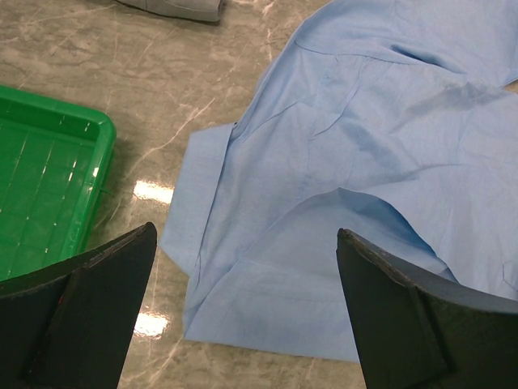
**Question:** In the camera image, which side of the hand is the tray near (57, 143) on: right or left?
**Answer:** left

**Question:** Does the cloth near (376, 131) lie to the right of the gripper in the frame?
**Answer:** Yes

